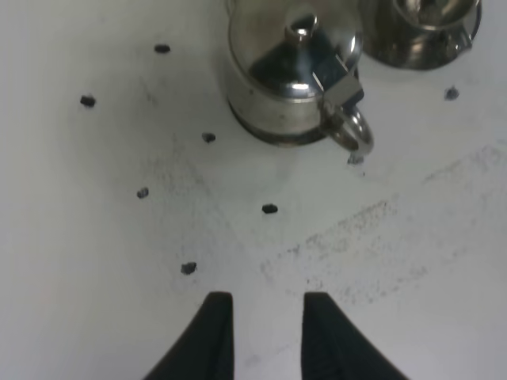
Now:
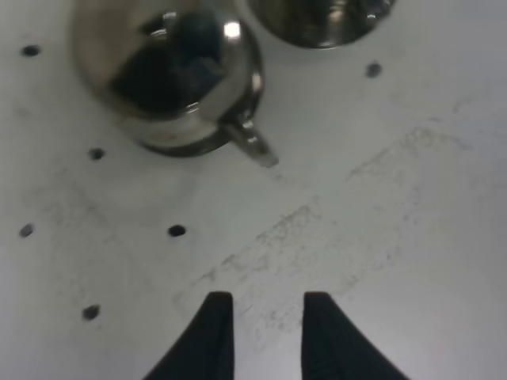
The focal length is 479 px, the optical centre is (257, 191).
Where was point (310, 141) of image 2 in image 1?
[392, 146]
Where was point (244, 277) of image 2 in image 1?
[324, 256]
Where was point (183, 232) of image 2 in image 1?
[275, 210]
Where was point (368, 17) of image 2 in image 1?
[454, 48]
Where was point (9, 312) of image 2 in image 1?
[118, 261]
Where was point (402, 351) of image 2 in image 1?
[462, 339]
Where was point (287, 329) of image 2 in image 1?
[358, 307]
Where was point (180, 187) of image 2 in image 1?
[276, 172]
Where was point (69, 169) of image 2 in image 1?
[185, 146]
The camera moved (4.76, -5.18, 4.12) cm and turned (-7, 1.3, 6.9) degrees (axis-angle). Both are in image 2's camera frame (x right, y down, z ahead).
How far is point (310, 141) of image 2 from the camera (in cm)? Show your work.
Match in image 1: (392, 146)
Lens distortion: small
With the camera's turn undone = (392, 146) rotated by (7, -1.3, -6.9) degrees = (373, 71)
Shift in y = 71 - 141 = -70 px
Pixels from centre = 71 - 191 = -120 px
Depth = (focal length * move down - pixels from centre * move ahead) / shift = (479 * (-5.18) - (-120) * 4.12) / (-70) = (-2481.22 - (-494.4)) / (-70) = -1986.82 / (-70) = 28.4 cm
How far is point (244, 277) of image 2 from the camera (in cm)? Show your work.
Match in image 1: (324, 256)
Lens distortion: small
With the camera's turn undone = (324, 256) rotated by (7, -1.3, -6.9) degrees = (316, 189)
Shift in y = 189 - 277 = -88 px
Pixels from centre = 189 - 191 = -2 px
Depth = (focal length * move down - pixels from centre * move ahead) / shift = (479 * (-5.18) - (-2) * 4.12) / (-88) = (-2481.22 - (-8.24)) / (-88) = -2472.98 / (-88) = 28.1 cm
